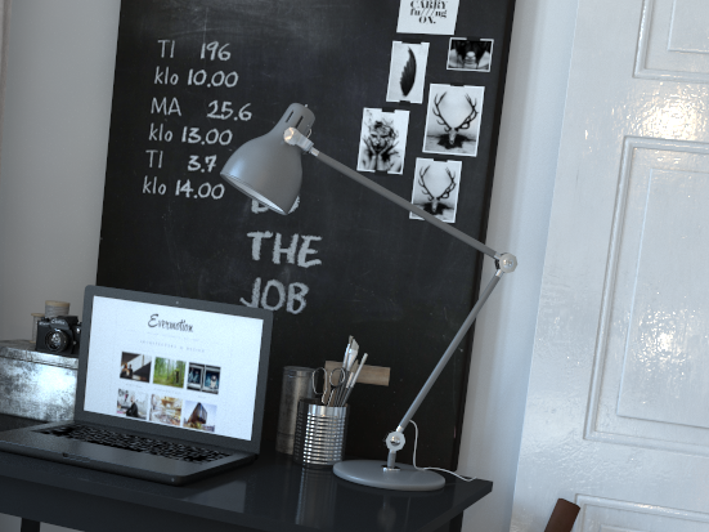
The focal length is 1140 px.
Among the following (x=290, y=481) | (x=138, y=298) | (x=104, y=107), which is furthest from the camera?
(x=104, y=107)

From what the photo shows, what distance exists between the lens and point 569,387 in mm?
2291

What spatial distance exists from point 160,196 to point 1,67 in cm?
52

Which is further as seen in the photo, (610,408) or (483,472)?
(483,472)

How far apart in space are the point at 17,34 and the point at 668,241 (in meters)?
1.72

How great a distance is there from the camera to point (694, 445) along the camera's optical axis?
2.25 metres

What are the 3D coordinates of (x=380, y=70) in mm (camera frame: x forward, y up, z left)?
(2564, 427, -56)

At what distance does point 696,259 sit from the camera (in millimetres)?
2242

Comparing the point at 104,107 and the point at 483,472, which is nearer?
the point at 483,472

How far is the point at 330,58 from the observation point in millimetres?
2605

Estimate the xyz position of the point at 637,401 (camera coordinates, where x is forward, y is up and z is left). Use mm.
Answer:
(2263, -270, -565)

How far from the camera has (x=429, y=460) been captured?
8.20 ft

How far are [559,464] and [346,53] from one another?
3.34 ft

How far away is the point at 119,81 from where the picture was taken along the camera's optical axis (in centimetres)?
280

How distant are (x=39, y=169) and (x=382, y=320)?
1.02 meters

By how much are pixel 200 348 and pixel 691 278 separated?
992 millimetres

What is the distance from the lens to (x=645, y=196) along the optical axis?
2.27m

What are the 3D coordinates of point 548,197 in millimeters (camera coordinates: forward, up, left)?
(2482, 145, -418)

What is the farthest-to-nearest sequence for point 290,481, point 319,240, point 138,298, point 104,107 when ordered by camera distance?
1. point 104,107
2. point 319,240
3. point 138,298
4. point 290,481

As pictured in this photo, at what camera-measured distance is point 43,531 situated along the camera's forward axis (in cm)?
292

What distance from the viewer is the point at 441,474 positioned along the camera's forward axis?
7.84 feet

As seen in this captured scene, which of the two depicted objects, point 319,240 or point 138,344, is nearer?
point 138,344

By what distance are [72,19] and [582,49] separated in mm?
1320
